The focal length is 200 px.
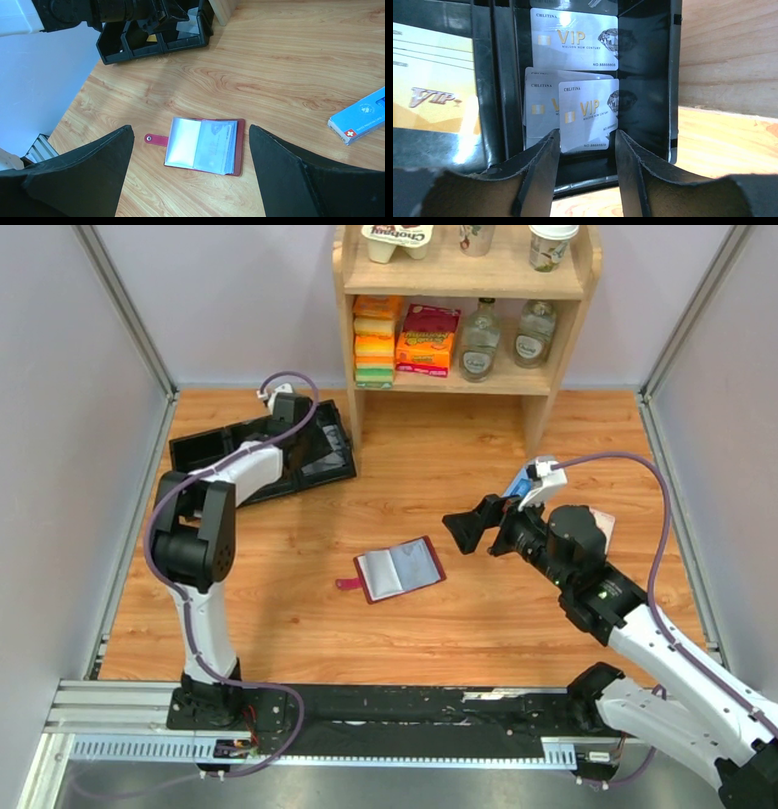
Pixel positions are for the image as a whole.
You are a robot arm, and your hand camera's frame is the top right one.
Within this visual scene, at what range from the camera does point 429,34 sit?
14.6 centimetres

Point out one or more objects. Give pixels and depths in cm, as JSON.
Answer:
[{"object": "gold card", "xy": [429, 86], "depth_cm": 14.9}, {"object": "black tray", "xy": [647, 90], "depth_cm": 16.6}]

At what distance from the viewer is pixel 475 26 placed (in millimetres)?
154

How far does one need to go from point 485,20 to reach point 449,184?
0.16 metres

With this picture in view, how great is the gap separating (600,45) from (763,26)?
120 millimetres

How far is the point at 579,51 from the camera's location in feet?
0.60

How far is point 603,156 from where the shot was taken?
19.8cm

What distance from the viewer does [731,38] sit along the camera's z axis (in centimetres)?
13.6

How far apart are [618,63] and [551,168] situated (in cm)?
13.1

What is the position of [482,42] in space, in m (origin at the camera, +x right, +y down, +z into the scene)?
(-0.087, -0.055, 0.157)

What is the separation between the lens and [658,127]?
0.16 m

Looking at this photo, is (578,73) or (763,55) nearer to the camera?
(763,55)

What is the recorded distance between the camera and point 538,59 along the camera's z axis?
0.572 feet

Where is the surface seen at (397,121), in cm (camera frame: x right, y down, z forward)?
(-14.4, 0.8, 14.6)

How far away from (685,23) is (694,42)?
2.8cm

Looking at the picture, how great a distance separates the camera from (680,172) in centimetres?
7.4

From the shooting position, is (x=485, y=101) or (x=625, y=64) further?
(x=625, y=64)

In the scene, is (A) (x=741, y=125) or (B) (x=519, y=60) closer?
(B) (x=519, y=60)
